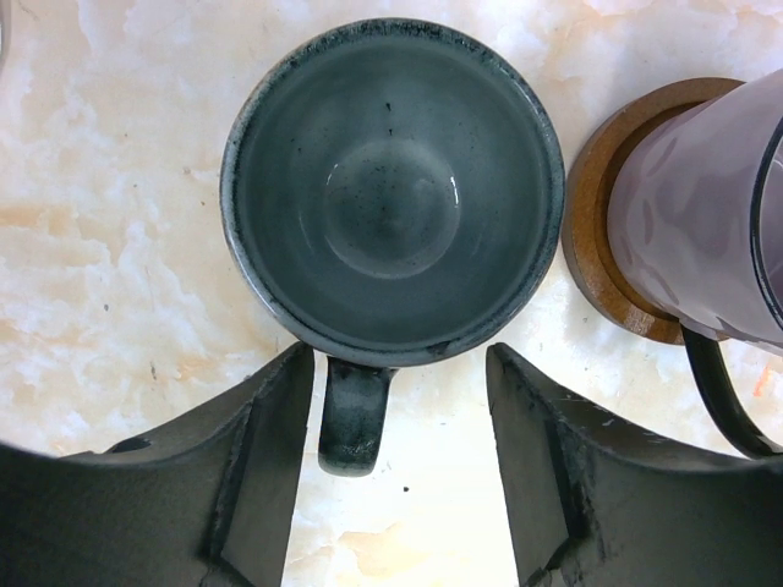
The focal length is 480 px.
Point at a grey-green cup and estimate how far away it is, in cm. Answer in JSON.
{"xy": [392, 184], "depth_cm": 15.1}
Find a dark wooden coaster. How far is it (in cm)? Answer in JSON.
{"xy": [593, 234], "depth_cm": 19.5}
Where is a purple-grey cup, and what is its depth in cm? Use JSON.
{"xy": [697, 220], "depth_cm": 13.3}
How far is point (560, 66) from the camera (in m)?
0.196
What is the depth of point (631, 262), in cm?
17.7
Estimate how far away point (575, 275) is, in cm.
20.5
